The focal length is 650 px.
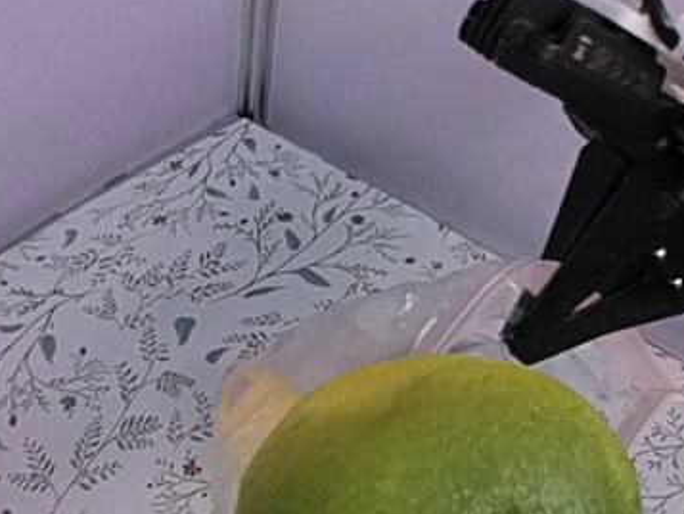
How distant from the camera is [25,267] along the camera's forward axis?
22.34 inches

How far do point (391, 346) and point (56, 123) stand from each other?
491mm

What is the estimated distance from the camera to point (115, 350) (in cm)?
51.6

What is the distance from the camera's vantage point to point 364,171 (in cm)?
78.4

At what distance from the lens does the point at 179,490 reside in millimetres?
434

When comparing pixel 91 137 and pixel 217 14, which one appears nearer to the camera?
pixel 91 137

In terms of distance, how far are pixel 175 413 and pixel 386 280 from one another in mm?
234

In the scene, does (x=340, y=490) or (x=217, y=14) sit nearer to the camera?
(x=340, y=490)

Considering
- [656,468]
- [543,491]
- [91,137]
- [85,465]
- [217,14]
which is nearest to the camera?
[543,491]

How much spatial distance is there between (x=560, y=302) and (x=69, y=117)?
544mm

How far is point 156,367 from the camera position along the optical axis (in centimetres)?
50.9

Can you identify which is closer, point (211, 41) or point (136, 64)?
point (136, 64)

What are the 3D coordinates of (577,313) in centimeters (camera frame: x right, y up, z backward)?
(8.3, -2.0, -22.0)

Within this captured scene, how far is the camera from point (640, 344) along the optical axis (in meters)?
0.238

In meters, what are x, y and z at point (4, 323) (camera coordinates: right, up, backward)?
(-0.295, -0.056, -0.519)

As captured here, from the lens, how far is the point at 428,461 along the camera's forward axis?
83mm

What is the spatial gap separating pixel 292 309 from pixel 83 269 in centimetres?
20.0

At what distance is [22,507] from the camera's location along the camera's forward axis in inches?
15.94

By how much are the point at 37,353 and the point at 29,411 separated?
56 mm

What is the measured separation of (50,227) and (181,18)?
0.256 m

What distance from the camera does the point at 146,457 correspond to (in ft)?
1.474

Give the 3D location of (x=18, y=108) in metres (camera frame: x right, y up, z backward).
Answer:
(-0.300, 0.134, -0.543)

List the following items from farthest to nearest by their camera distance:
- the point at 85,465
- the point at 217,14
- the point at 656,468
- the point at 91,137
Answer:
the point at 217,14
the point at 91,137
the point at 656,468
the point at 85,465
